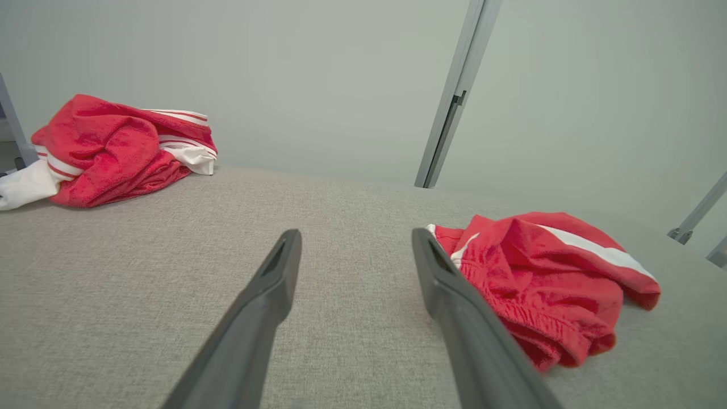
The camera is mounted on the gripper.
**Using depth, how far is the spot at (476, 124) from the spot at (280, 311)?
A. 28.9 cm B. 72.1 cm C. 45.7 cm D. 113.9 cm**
B.

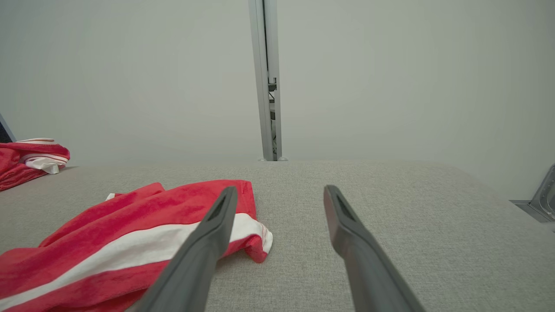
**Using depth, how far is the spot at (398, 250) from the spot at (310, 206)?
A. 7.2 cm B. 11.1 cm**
B.

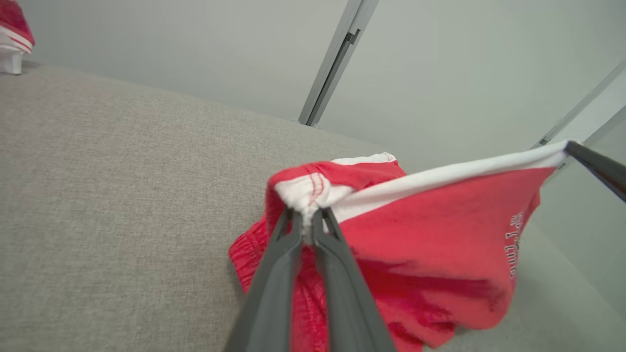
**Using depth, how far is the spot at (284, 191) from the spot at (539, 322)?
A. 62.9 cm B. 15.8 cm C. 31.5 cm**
C.

